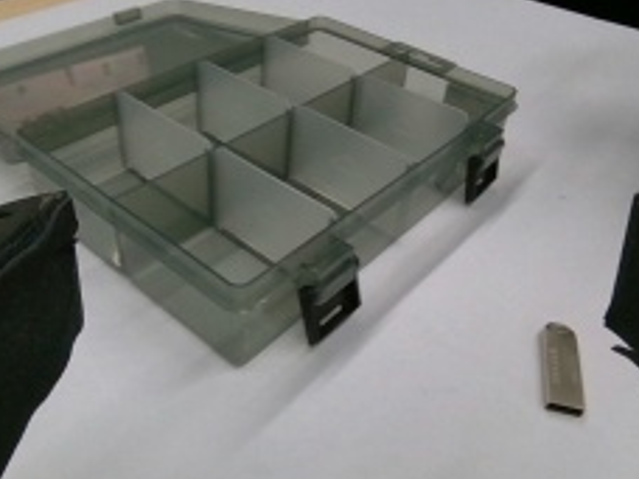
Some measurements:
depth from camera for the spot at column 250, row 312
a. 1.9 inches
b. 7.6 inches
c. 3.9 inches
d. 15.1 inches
b
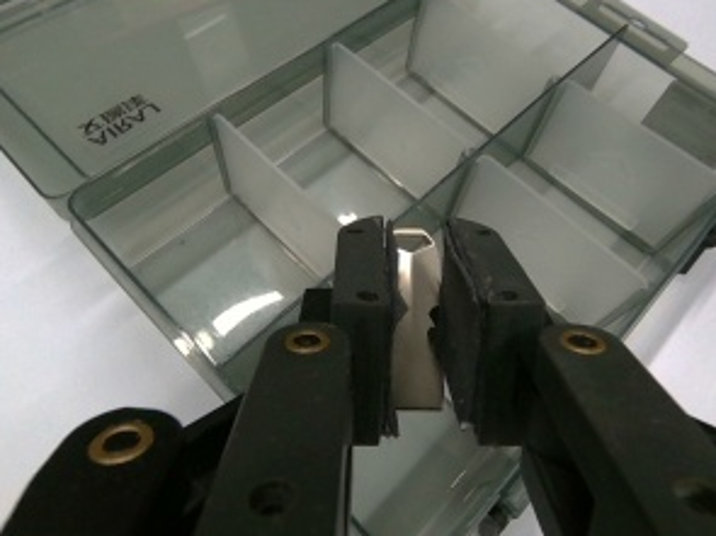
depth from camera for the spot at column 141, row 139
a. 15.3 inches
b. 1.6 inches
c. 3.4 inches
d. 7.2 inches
d
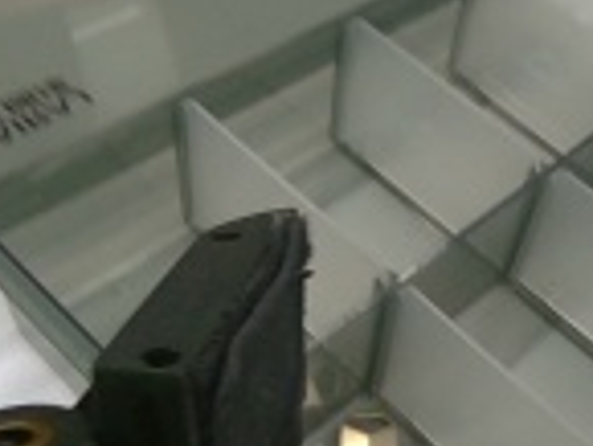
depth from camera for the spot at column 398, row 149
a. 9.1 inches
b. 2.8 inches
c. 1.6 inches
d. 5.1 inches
a
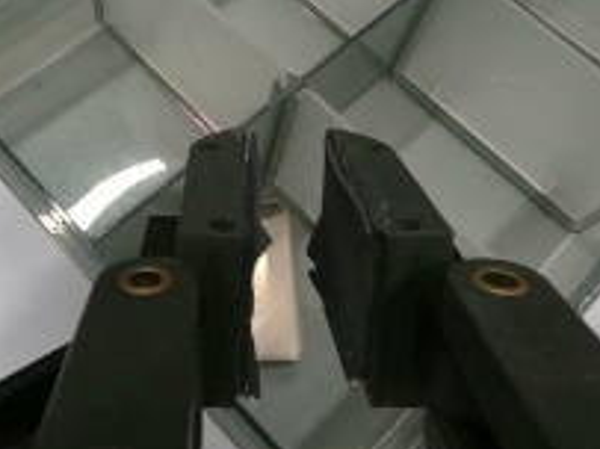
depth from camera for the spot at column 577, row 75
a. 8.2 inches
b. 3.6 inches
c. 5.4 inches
c
